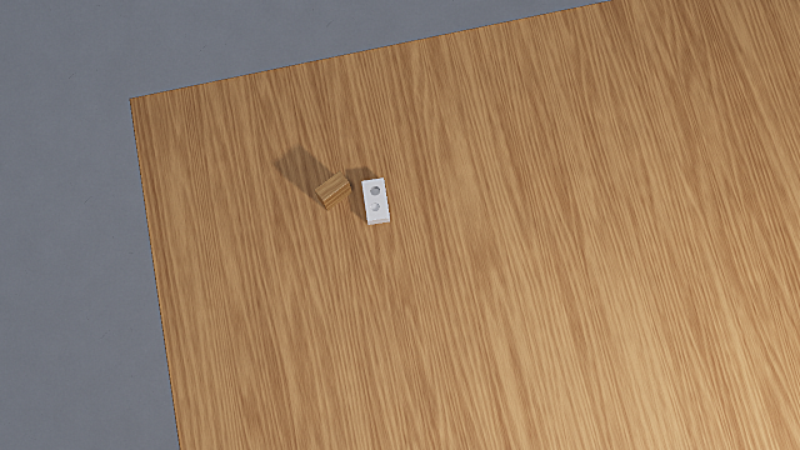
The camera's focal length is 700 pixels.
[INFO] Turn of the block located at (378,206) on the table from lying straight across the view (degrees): 81
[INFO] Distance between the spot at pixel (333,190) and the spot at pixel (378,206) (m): 0.074
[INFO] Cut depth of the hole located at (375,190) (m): 0.014
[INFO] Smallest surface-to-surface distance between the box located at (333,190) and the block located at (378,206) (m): 0.017
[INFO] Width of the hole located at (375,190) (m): 0.015
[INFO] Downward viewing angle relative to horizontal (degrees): 78
